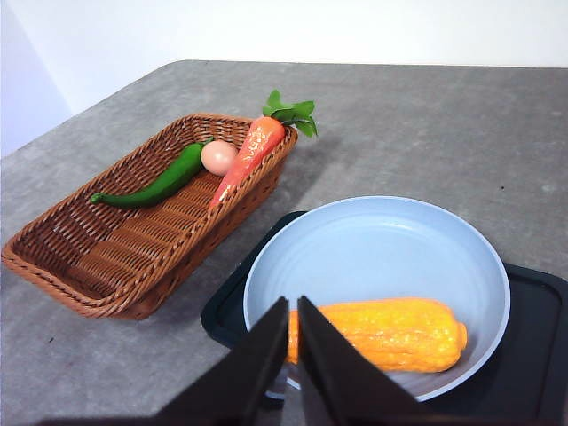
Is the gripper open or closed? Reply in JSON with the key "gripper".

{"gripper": "closed"}

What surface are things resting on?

A grey tabletop

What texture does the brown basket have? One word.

Woven

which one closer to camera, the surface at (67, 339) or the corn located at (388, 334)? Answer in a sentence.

Of the surface at (67, 339) and the corn located at (388, 334), nearest the camera position is the corn located at (388, 334).

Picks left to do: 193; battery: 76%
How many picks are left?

193 picks

